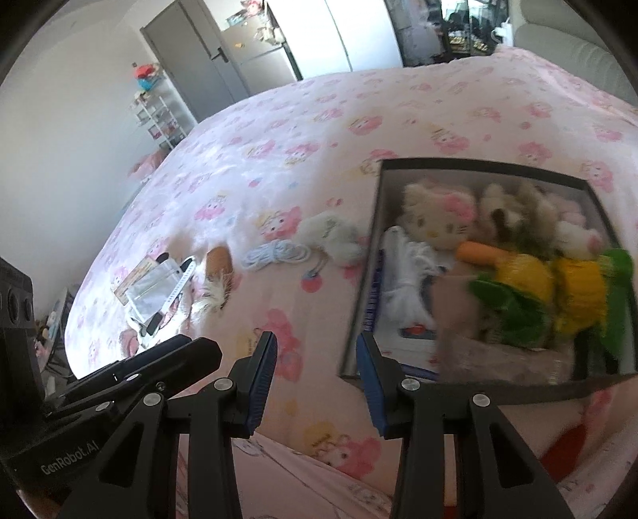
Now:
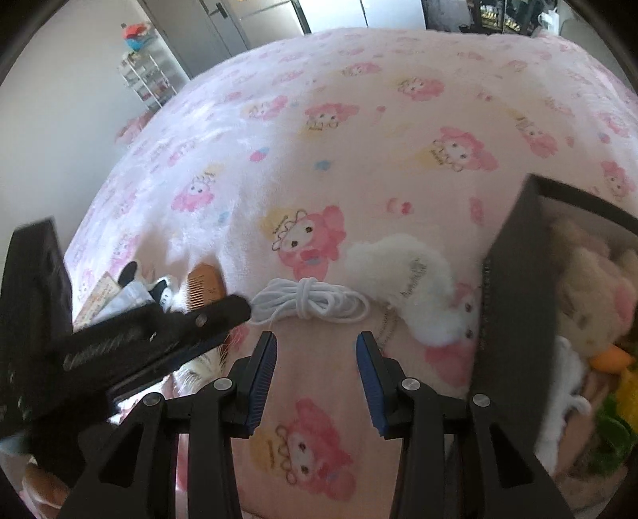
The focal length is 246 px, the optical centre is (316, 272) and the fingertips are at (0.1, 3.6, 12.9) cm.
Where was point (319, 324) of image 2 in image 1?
[283, 265]
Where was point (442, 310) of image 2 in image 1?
[346, 243]
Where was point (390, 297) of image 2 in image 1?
[317, 241]
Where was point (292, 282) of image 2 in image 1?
[267, 244]
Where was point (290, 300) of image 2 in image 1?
[265, 252]
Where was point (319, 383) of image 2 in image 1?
[281, 297]
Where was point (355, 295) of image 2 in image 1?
[302, 246]
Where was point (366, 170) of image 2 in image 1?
[318, 184]
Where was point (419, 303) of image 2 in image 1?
[331, 240]
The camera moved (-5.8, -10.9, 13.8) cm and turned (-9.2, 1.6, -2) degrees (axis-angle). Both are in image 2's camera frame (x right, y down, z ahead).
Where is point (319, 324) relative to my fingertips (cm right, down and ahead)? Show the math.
Same point in image 1: (283, 265)
Lens distortion: small
Corrected for the turn = (283, 265) rotated by (9.2, -1.6, 2) degrees = (276, 224)
Parallax in y = 224 − 324 = -100 px
Pixels from centre = 224 − 272 = -48 px
Depth = (focal length × move down − pixels from centre × move ahead) / parallax = (246 × (-10.9) − (-48) × 13.8) / (-100) = (-2681.4 − (-662.4)) / (-100) = -2019 / (-100) = 20.2 cm
Right of the camera = (x − centre x) × depth / focal length = (319 − 316) × 20.2 / 246 = 0.2 cm
Down from the camera = (y − centre y) × depth / focal length = (324 − 272) × 20.2 / 246 = 4.3 cm
From the fingertips = (right, down, depth) − fingertips = (0.2, 4.3, 20.2) − (0.1, 3.6, 12.9) = (0.1, 0.7, 7.3) cm
Is that point where the fingertips would close? no
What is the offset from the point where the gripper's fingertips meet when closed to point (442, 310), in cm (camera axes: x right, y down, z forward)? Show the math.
Same point in image 1: (346, 243)
Lens distortion: noticeable, but triangulation still works here
Corrected for the turn = (346, 243) rotated by (9.2, -1.6, 2) degrees = (342, 203)
Parallax in y = 203 − 310 = -107 px
Pixels from centre = 203 − 272 = -69 px
Depth = (focal length × move down − pixels from centre × move ahead) / parallax = (246 × (-10.9) − (-69) × 13.8) / (-107) = (-2681.4 − (-952.2)) / (-107) = -1729.2 / (-107) = 16.2 cm
Right of the camera ≈ 9.2 cm
Down from the camera ≈ 2.7 cm
From the fingertips = (right, down, depth) − fingertips = (9.2, 2.7, 16.2) − (0.1, 3.6, 12.9) = (9.1, -0.9, 3.3) cm
Is that point where the fingertips would close? no
